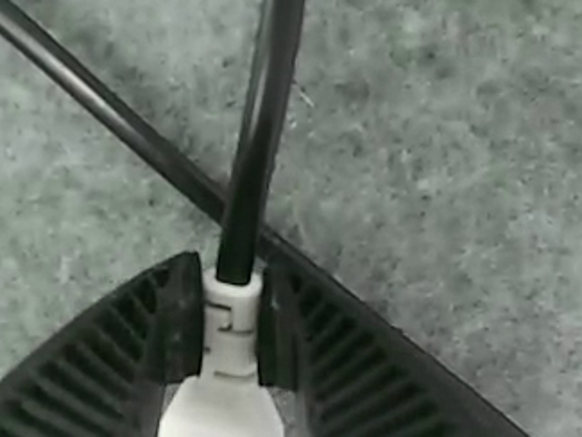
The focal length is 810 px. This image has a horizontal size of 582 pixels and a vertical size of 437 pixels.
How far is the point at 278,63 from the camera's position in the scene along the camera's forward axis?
11.1 centimetres

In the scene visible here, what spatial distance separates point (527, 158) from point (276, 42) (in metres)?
0.059

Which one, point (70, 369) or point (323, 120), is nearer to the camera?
point (70, 369)

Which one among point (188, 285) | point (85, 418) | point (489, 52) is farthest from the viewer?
point (489, 52)

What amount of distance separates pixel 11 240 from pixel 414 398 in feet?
0.256

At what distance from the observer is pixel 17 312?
5.64 inches

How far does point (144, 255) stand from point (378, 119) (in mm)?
48

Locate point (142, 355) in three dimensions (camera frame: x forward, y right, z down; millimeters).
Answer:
(106, -19, 18)

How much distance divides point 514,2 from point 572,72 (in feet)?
0.054

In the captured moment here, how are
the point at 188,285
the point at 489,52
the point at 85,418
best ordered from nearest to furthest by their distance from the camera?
the point at 85,418 < the point at 188,285 < the point at 489,52

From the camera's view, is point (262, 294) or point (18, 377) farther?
point (262, 294)

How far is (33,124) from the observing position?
13.8cm

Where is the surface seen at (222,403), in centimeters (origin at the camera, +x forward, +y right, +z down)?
(13.1, -1.1, 2.9)

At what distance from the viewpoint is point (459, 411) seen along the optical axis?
96 mm

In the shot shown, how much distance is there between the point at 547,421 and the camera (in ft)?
0.509

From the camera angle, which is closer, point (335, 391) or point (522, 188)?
point (335, 391)

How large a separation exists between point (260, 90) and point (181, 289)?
0.102 feet

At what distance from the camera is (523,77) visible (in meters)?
0.143

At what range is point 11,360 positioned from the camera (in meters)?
0.145

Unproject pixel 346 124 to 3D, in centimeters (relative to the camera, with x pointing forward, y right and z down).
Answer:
(14.2, 1.0, -1.7)

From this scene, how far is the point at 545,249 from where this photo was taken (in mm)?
149

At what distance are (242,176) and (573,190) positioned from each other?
2.56 inches

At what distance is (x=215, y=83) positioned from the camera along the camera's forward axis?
13.9 centimetres
